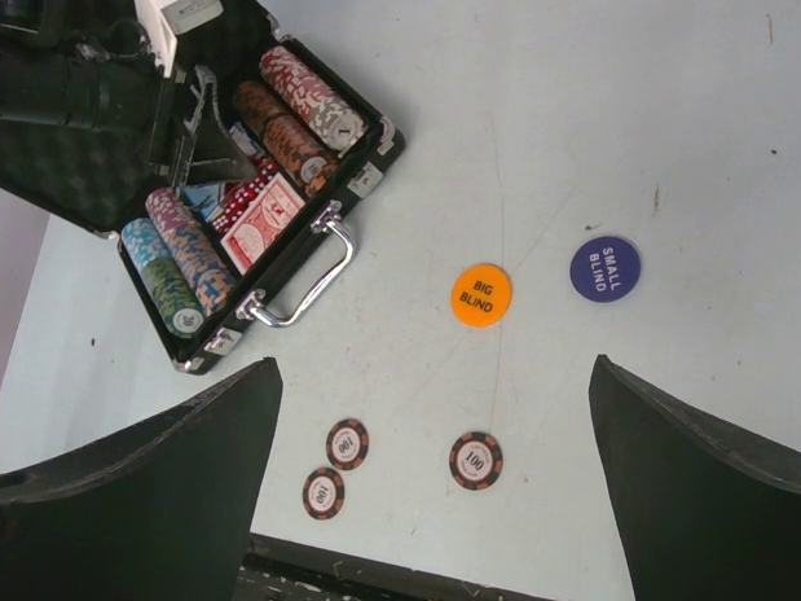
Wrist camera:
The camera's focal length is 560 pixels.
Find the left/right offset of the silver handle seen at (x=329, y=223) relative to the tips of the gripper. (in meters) left 0.091 meters
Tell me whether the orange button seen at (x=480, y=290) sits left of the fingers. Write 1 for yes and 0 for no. 0
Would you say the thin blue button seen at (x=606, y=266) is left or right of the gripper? right
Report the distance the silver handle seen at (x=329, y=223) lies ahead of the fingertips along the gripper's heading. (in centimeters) 27.9 centimeters
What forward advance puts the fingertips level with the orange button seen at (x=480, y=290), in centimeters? 20.0 centimeters
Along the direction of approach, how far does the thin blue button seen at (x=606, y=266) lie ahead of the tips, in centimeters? 18.6 centimeters
